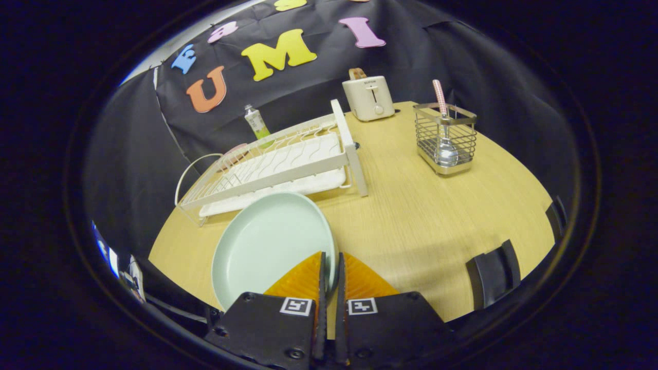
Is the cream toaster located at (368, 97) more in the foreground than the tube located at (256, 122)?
yep
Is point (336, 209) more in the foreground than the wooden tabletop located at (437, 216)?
nope
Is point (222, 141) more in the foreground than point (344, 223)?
nope
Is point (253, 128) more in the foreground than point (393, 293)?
nope
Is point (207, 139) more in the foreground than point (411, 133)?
nope
